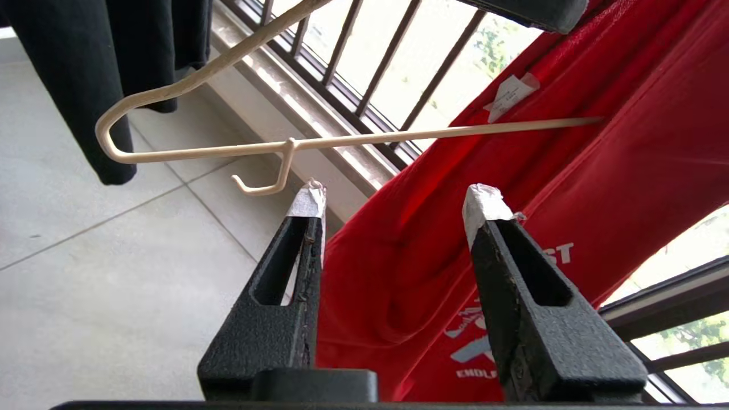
Give the depth of pixel <499, 57> relative to the camera. A rough figure will do.
Answer:
663 millimetres
Need depth of pixel <646, 315> from the camera. A rough figure will do.
Answer:
736 millimetres
Estimate the distance between the camera and pixel <687, 294>. A rough figure will do.
Answer:
672 millimetres
